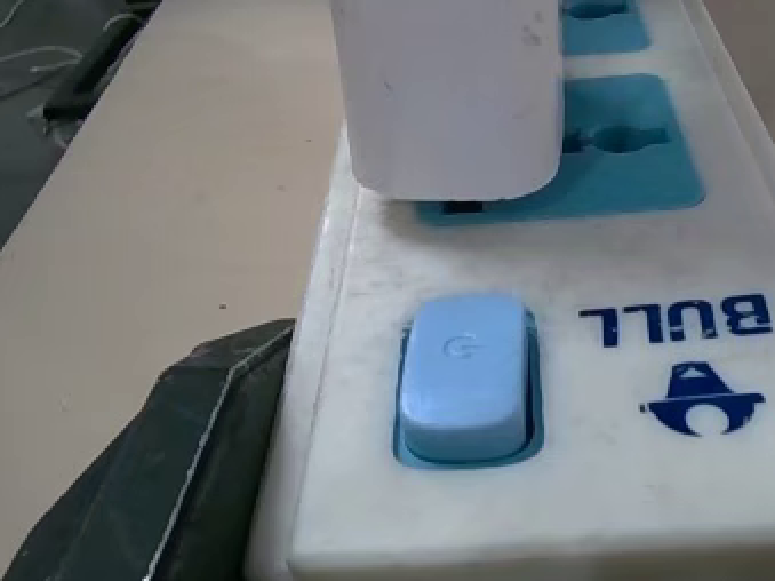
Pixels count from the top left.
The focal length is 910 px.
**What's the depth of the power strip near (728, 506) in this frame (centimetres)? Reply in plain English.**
The depth of the power strip near (728, 506) is 6.6cm.

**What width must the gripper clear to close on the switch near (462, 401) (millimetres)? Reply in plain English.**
A gripper closing on the switch near (462, 401) needs an opening of about 11mm.

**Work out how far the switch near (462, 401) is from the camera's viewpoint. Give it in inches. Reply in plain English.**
The switch near (462, 401) is at a depth of 2.8in.

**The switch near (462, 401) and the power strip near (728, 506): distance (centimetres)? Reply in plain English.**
A string stretched from the switch near (462, 401) to the power strip near (728, 506) would measure 2.2cm.

